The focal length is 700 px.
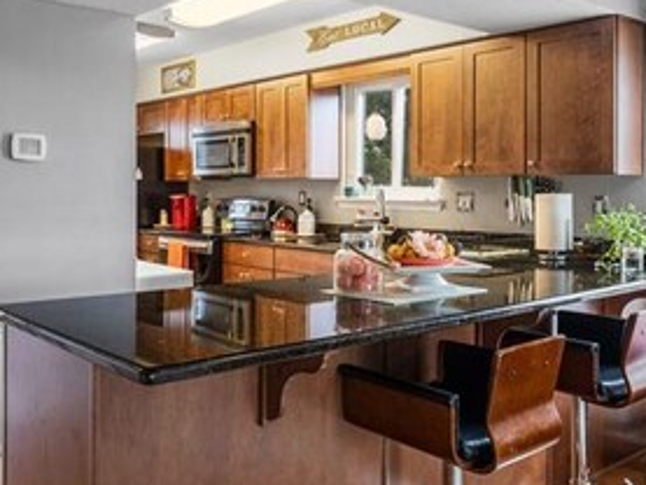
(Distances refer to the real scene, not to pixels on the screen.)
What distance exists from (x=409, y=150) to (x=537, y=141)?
114cm

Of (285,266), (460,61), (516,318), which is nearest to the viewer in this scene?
(516,318)

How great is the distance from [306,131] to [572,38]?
2119mm

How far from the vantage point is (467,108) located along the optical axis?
4169 mm

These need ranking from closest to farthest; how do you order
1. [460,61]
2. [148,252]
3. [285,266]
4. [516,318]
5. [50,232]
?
[516,318], [50,232], [460,61], [285,266], [148,252]

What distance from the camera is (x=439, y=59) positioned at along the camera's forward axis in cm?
428

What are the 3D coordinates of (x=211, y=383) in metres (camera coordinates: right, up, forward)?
(-0.30, -0.37, 1.89)

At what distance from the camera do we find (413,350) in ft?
7.92

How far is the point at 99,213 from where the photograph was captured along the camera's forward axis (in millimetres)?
3433

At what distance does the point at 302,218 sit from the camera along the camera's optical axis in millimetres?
5601

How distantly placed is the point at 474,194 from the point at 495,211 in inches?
7.2

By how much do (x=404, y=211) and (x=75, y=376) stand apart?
139 inches

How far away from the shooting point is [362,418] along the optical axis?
213cm

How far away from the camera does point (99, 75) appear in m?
3.35

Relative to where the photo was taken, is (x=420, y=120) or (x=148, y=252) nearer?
(x=420, y=120)

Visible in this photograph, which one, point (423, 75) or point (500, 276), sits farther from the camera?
point (423, 75)

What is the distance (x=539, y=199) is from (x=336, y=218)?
6.77ft

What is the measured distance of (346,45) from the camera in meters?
4.93

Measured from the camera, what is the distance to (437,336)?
2.51m

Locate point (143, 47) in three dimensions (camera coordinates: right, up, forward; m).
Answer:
(-1.54, 1.67, 5.80)

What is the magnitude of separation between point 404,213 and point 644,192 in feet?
5.28

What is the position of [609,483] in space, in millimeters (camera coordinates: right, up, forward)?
(1266, -1067, 3377)
